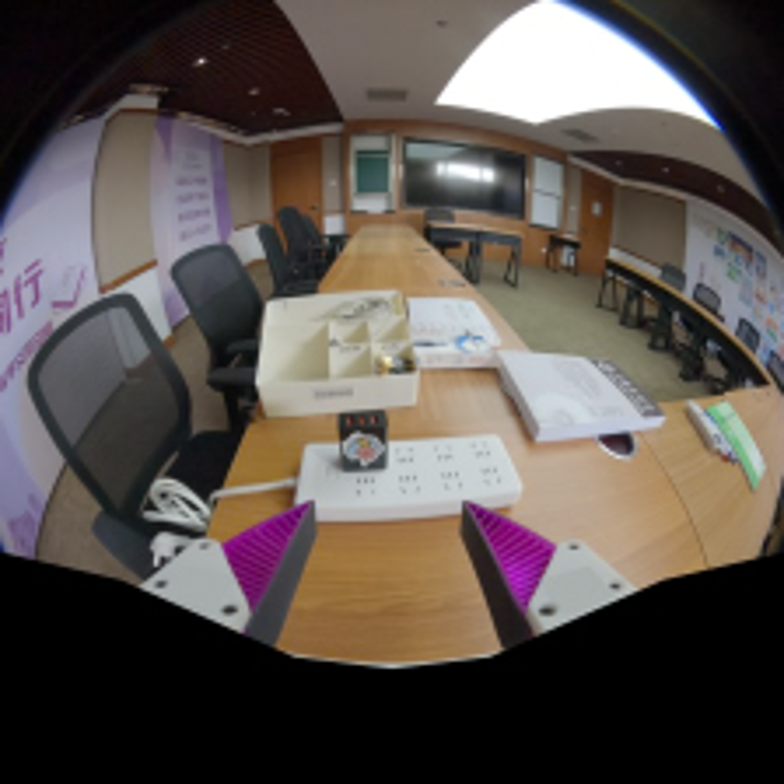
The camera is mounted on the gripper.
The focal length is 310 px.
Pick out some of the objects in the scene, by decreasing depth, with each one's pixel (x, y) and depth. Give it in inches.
wooden door: [596, 194]; 166.9 in
large black television: [460, 176]; 163.6 in
black mesh office chair: [446, 215]; 157.7 in
wooden door: [295, 166]; 153.7 in
black mesh office chair: [306, 257]; 82.3 in
black mesh office chair: [285, 285]; 59.4 in
black mesh office chair: [211, 281]; 38.7 in
white book: [442, 330]; 23.8 in
white cardboard box: [320, 351]; 17.5 in
white book: [554, 397]; 15.6 in
white power strip: [421, 477]; 11.2 in
small black box: [362, 435]; 10.5 in

